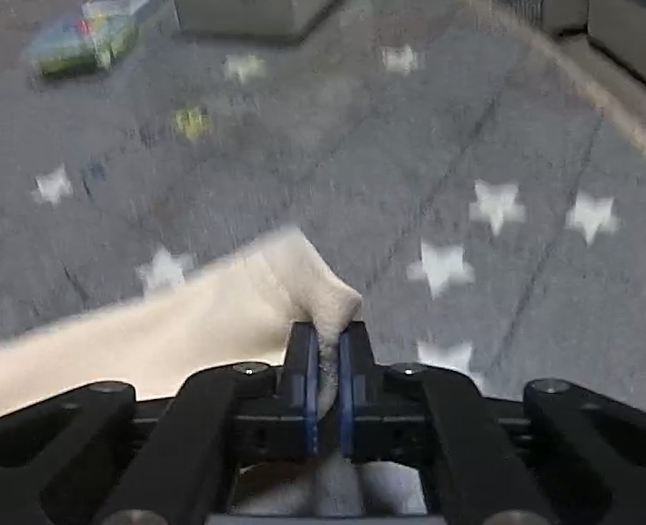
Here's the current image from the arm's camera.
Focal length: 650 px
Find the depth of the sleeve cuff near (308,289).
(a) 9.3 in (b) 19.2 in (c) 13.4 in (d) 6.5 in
(d) 6.5 in
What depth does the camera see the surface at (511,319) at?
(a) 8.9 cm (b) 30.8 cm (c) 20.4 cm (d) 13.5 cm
(c) 20.4 cm
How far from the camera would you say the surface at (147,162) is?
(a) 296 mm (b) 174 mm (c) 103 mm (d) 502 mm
(a) 296 mm
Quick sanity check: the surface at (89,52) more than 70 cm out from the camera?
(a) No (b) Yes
(a) No
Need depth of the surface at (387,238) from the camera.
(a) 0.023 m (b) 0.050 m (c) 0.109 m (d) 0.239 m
(d) 0.239 m
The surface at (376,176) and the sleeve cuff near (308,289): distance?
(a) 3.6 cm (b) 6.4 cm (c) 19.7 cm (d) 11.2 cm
(d) 11.2 cm
